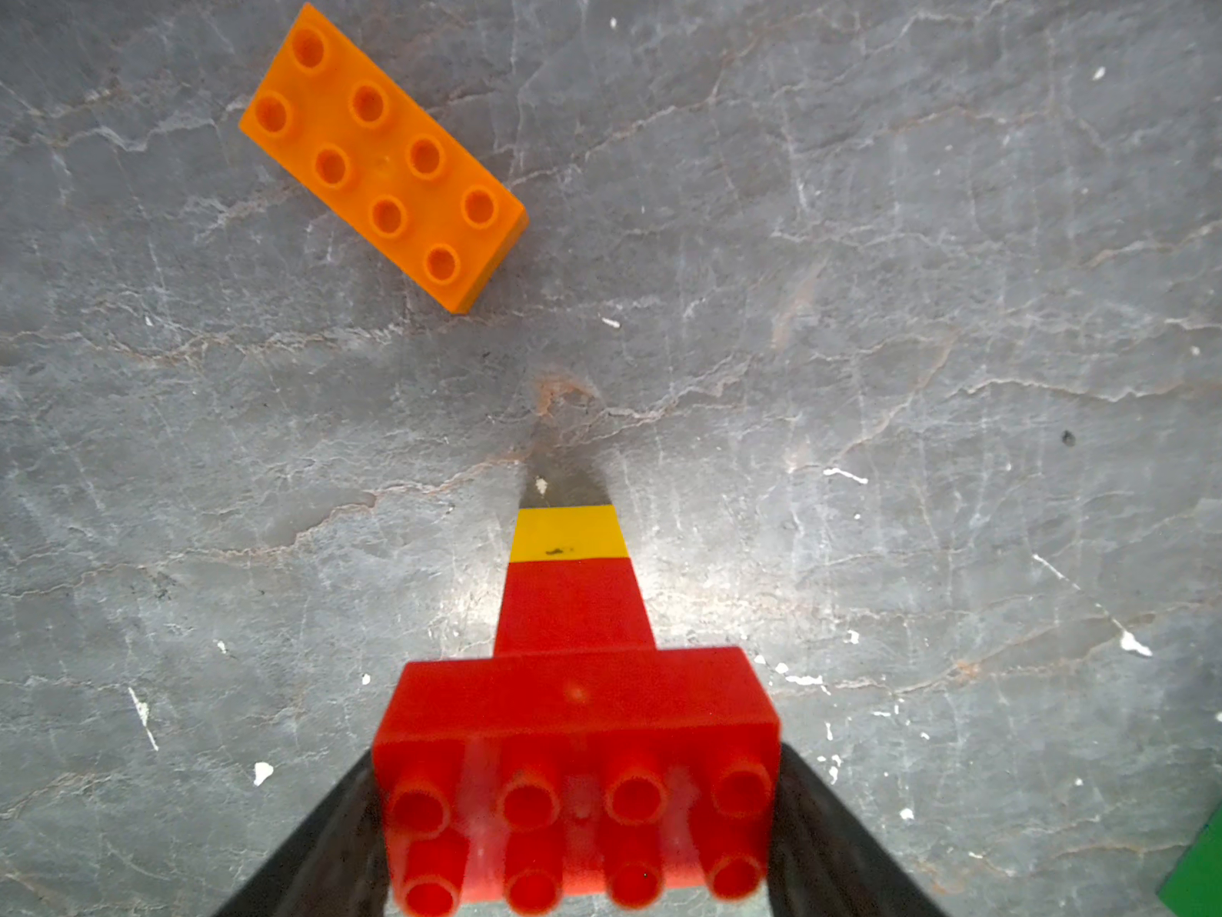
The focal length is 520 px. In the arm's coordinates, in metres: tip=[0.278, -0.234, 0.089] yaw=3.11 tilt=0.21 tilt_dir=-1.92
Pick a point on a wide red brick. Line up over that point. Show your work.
Wide red brick: at (573, 702)
Spot straight below the gripper: (582, 760)
Error right in the picture ≈ -0.002 m
Error up in the picture ≈ 0.015 m
Picture right, in the arm's axes = (cos(yaw), sin(yaw)) = (cos(3.11), sin(3.11)) = (-1.000, 0.032)
Picture up, in the arm's axes = (-sin(yaw), cos(yaw)) = (-0.032, -1.000)
Move = error right · picture right + error up · picture up = -0.002 · (-1.000, 0.032) + 0.015 · (-0.032, -1.000) = (0.002, -0.015) m
Goal = tip + move = (0.278, -0.234) + (0.002, -0.015) = (0.280, -0.249) m
Distance to move = √(0.002² + (-0.015)²) = 0.015 m
Already lined up (within 0.02 m)? 0.015 < 0.02, so yes
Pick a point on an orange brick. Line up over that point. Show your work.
Orange brick: at (382, 160)
Spot straight below the gripper: (582, 760)
Error right in the picture ≈ -0.044 m
Error up in the picture ≈ 0.109 m
Picture right, in the arm's axes = (cos(yaw), sin(yaw)) = (cos(3.11), sin(3.11)) = (-1.000, 0.032)
Picture up, in the arm's axes = (-sin(yaw), cos(yaw)) = (-0.032, -1.000)
Move = error right · picture right + error up · picture up = -0.044 · (-1.000, 0.032) + 0.109 · (-0.032, -1.000) = (0.041, -0.110) m
Goal = tip + move = (0.278, -0.234) + (0.041, -0.110) = (0.319, -0.344) m
Distance to move = √(0.041² + (-0.110)²) = 0.117 m
Already lined up (within 0.02 m)? 0.117 ≥ 0.02, so no
